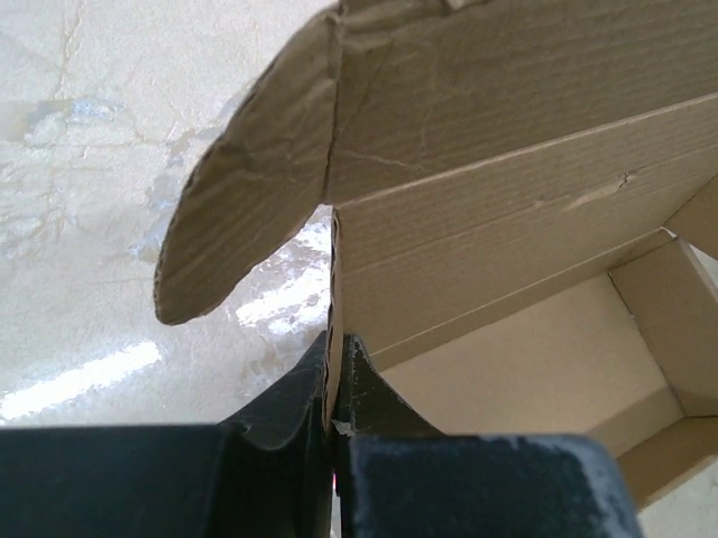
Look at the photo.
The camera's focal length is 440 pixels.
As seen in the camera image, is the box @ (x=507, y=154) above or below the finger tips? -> Above.
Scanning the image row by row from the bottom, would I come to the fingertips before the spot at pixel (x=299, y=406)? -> No.
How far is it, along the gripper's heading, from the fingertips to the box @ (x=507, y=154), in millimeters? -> 5 mm.
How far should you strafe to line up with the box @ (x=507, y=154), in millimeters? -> Right 40 mm.
